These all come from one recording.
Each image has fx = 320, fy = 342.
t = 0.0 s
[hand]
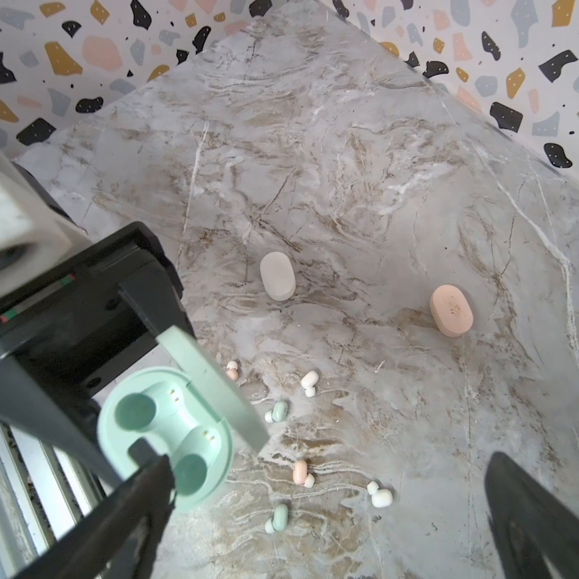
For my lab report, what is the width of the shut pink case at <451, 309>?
1.8in
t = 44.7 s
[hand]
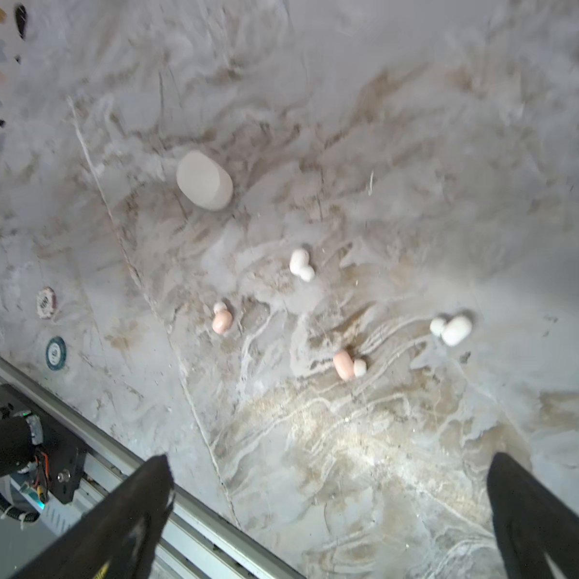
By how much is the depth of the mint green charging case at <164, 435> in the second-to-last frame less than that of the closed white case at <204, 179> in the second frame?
6.8in
